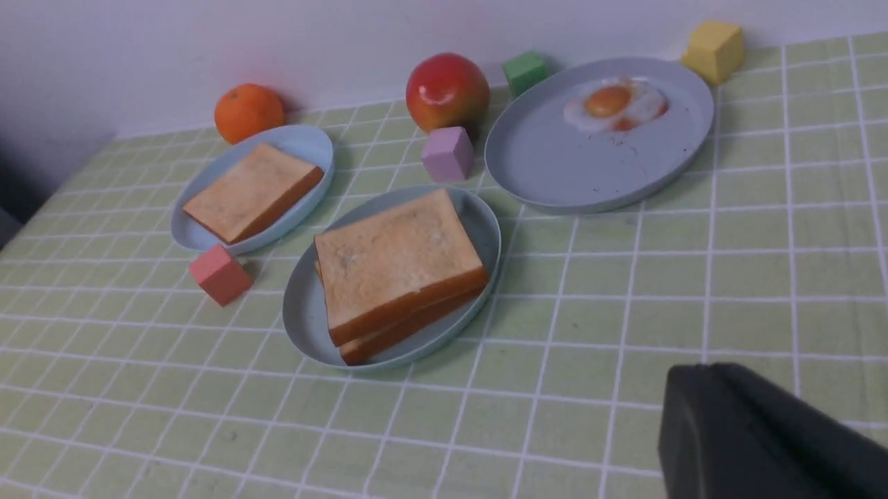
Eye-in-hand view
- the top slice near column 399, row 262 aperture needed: 4.4in.
